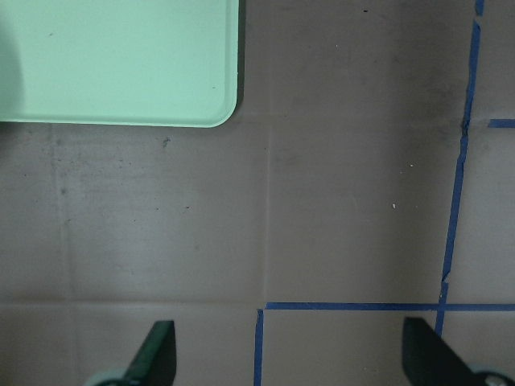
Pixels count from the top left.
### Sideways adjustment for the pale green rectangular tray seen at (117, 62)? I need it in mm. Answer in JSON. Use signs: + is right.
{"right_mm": -172}

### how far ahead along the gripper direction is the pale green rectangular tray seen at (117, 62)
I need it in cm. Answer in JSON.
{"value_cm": 27.2}

